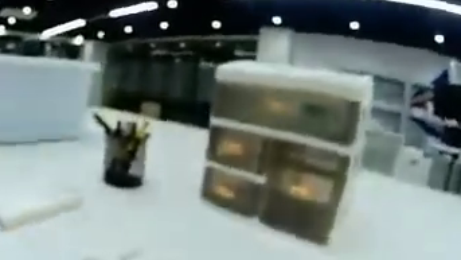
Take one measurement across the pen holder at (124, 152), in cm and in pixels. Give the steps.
True span ≈ 7.5 cm
Edges: (104, 159), (144, 163)
Span in the image = √((144 - 104)² + (163 - 159)²) = 40 px
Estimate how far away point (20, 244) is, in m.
0.268
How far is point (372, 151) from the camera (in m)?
1.764
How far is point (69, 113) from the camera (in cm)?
79.5
